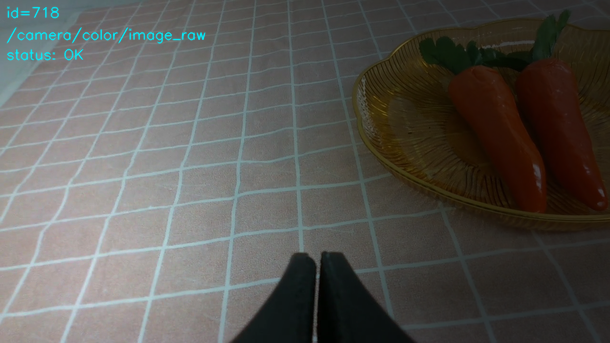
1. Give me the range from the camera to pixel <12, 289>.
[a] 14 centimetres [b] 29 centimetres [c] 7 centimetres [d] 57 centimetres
[b]
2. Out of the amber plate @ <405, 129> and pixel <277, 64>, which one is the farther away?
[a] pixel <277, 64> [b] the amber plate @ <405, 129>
[a]
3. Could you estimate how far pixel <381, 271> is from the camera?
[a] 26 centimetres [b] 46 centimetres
[a]
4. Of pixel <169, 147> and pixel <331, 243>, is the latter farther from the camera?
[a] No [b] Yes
[a]
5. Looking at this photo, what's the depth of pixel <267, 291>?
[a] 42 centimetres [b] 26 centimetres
[b]
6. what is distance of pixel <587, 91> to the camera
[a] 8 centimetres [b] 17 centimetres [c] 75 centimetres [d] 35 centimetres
[d]
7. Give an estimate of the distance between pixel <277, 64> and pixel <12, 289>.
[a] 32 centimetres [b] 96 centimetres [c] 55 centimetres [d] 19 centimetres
[a]
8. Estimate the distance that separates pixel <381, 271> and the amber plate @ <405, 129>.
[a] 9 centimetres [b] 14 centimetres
[b]
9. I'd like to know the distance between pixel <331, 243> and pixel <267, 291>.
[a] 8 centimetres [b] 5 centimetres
[b]
